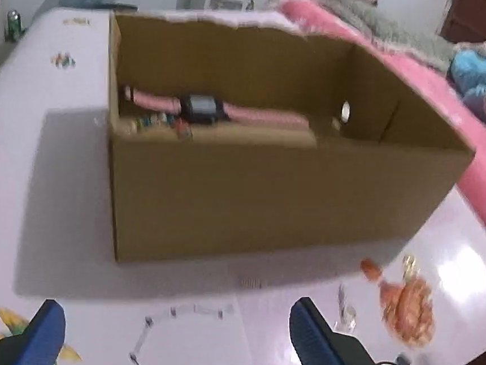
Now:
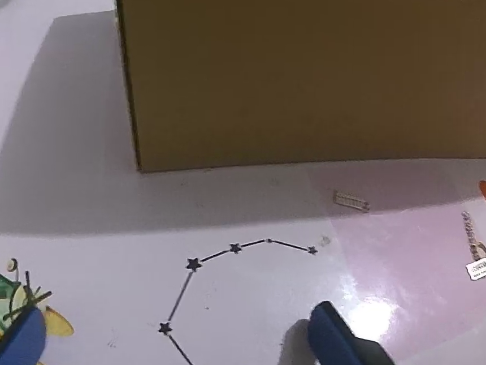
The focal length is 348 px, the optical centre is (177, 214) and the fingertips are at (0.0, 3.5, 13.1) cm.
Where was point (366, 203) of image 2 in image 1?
[260, 284]
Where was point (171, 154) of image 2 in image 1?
[136, 254]
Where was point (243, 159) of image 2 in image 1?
[181, 257]
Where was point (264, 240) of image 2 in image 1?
[191, 308]
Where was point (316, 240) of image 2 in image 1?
[224, 308]
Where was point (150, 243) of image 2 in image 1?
[121, 308]
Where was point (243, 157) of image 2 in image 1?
[181, 256]
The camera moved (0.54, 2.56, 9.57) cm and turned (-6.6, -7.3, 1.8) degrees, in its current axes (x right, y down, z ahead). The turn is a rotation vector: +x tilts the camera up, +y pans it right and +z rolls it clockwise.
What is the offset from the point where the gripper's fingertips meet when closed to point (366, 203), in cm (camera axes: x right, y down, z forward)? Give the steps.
In image 1: (260, 284)
Lens distortion: too large to triangulate
Depth by eye ≈ 14.8 cm
Right of the camera ≈ 8.9 cm
Down from the camera ≈ -0.5 cm
From the fingertips = (right, down, depth) - fingertips = (8.9, -0.5, 14.8) - (0.0, 3.5, 13.1) = (8.9, -4.0, 1.7) cm
Would closing now pinch that exact spot? no
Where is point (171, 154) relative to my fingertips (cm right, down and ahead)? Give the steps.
In image 1: (136, 254)
Lens distortion: small
Without the rotation = (136, 254) rotated by (6.6, 7.3, -1.8) degrees = (181, 214)
Disparity in y = 214 - 154 = 60 px
Pixels from centre = 214 - 214 = 0 px
Depth = (focal length × move down - pixels from centre × move ahead) / disparity = (348 × 2.56 - 0 × 9.57) / 60 = (890.88 - 0) / 60 = 890.88 / 60 = 14.8 cm
Right of the camera = (x - centre x) × depth / focal length = (171 - 177) × 14.8 / 348 = -0.3 cm
Down from the camera = (y - centre y) × depth / focal length = (154 - 214) × 14.8 / 348 = -2.6 cm
From the fingertips = (right, down, depth) - fingertips = (-0.3, -2.6, 14.8) - (0.0, 3.5, 13.1) = (-0.3, -6.1, 1.7) cm
Would closing now pinch that exact spot? no
